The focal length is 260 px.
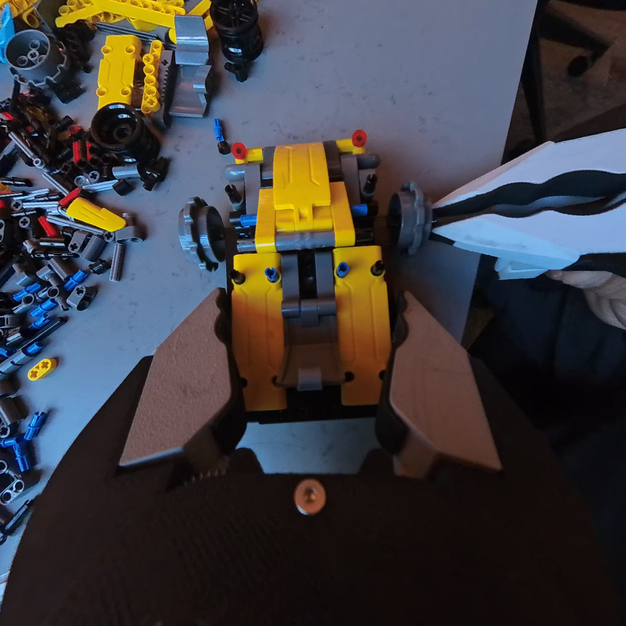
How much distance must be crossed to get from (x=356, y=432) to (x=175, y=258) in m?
0.15

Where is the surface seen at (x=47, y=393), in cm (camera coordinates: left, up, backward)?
(16.0, -4.8, -15.8)

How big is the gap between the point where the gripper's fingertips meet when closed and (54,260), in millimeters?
160

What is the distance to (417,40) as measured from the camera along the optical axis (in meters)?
0.18

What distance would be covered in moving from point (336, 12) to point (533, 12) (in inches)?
5.39

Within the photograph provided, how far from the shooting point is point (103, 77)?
0.18m

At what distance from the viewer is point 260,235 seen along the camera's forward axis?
4.54 inches

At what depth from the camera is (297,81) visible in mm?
181

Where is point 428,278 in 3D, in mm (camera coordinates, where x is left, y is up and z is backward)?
(-71, 21, -162)

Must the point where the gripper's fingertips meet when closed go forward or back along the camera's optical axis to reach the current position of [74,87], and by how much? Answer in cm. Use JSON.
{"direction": "forward", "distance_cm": 2.8}

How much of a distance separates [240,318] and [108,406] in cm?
5.8

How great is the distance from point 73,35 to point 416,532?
1.063ft

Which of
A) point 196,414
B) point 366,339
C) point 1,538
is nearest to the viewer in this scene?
point 196,414

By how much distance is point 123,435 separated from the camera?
0.210ft

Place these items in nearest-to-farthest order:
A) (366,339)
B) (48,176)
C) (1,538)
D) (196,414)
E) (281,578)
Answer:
(281,578) < (196,414) < (366,339) < (1,538) < (48,176)

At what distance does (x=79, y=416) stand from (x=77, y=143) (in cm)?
17.5

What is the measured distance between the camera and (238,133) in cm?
17.8

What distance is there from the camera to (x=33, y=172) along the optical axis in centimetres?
17.7

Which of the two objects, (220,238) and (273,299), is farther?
(220,238)

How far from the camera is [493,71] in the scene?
17.8 cm

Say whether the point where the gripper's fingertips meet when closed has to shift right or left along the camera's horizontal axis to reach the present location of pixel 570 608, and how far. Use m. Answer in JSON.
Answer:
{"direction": "right", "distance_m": 0.040}

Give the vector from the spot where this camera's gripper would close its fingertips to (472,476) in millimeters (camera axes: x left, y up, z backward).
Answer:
(-35, -50, 96)

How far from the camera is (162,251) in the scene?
0.553 feet

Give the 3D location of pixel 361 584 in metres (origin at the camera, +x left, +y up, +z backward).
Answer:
(-0.007, -0.041, -0.040)

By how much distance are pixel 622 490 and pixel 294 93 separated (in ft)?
1.23

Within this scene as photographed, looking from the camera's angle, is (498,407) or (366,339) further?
(366,339)

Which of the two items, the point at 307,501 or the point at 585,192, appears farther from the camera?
the point at 585,192
